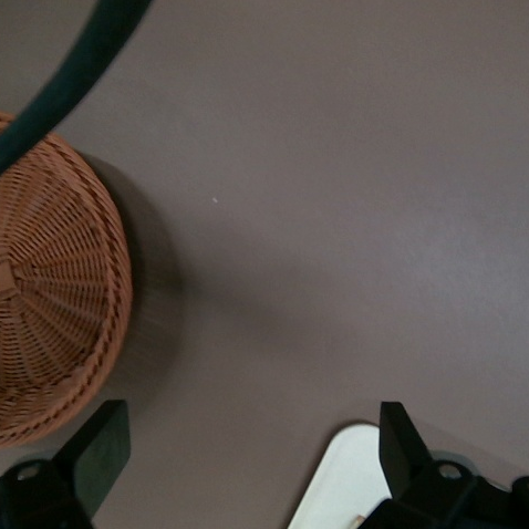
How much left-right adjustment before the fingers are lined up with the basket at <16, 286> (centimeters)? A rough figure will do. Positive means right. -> -24
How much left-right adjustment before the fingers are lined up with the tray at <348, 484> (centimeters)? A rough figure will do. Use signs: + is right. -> +7
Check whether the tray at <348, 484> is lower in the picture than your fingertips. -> yes
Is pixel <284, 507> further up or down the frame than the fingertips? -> down
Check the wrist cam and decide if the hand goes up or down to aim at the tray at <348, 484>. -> down
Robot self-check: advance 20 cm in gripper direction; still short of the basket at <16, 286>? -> yes
